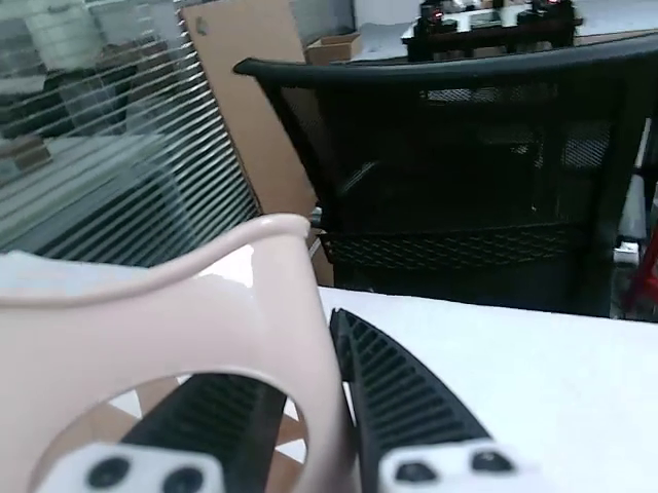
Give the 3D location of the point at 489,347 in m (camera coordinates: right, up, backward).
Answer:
(0.121, -0.081, -0.374)

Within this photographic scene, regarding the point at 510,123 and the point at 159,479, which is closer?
the point at 159,479

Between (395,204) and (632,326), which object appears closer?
(632,326)

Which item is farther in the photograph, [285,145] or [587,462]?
[285,145]

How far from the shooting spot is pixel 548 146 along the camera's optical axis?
0.525 m

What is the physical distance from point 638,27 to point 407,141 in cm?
112.9

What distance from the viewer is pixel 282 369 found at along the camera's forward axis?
109mm

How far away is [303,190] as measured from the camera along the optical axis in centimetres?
148.9

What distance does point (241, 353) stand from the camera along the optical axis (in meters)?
0.106

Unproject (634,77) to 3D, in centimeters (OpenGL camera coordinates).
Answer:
(27.1, 15.5, -42.5)

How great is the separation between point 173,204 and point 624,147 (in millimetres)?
876

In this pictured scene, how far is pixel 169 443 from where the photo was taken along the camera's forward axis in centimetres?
8.1

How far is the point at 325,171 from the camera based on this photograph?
0.695 m

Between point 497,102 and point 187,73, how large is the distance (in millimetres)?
857

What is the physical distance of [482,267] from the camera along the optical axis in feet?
2.217

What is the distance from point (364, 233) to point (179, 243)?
21.01 inches

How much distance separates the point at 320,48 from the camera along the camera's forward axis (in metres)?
1.630
